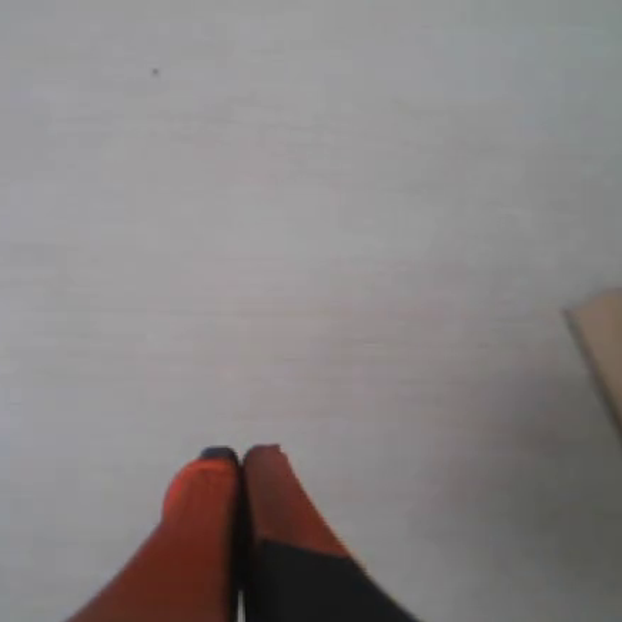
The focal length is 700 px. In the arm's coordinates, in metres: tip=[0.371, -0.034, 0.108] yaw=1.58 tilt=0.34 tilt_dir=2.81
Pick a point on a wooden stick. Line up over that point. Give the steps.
Wooden stick: pixel (607, 324)
Where the gripper would land: (199, 391)
Offset right in the image ≈ 0.139 m
Offset up in the image ≈ 0.023 m
Image right, in the arm's axes = (cos(yaw), sin(yaw)) = (cos(1.58), sin(1.58)) = (-0.009, 1.000)
Image up, in the arm's axes = (-sin(yaw), cos(yaw)) = (-1.000, -0.009)
Move = offset right * image right + offset up * image up = 0.139 * (-0.009, 1.000) + 0.023 * (-1.000, -0.009) = (-0.024, 0.139) m
New position = tip + move = (0.371, -0.034) + (-0.024, 0.139) = (0.347, 0.105) m
Length of the move = sqrt((-0.024)^2 + 0.139^2) = 0.141 m
Lined up to begin with (within 0.02 m)? 0.141 >= 0.02, so no
